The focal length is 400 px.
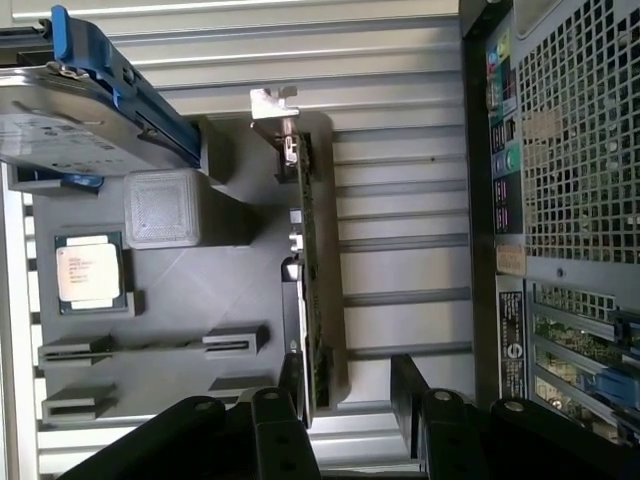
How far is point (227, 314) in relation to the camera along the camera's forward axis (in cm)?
28.0

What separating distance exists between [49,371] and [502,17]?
0.383 metres

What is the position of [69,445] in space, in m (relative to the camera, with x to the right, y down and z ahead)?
(-0.186, 0.149, 0.289)

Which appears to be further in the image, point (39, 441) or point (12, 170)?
point (39, 441)

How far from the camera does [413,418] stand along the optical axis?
11.7cm

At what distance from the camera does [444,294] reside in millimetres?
283

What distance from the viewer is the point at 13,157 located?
0.701 ft

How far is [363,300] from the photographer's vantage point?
0.284 metres

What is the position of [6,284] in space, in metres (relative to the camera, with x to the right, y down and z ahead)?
(-0.232, 0.030, 0.288)

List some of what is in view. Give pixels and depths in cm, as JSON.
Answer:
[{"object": "grey holder", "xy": [200, 301], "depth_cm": 28.0}, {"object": "table", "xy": [401, 201], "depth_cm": 28.3}, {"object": "gpu", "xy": [305, 280], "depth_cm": 20.5}]

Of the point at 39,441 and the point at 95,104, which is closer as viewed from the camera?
the point at 95,104

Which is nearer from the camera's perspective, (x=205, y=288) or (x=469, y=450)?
(x=469, y=450)

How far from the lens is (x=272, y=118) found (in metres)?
0.162

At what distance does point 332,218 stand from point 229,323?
0.104 meters

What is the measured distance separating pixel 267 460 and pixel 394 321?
21.4 cm

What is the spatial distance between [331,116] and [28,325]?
10.61 inches

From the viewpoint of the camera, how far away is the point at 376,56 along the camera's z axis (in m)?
0.283

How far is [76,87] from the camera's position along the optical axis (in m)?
0.141
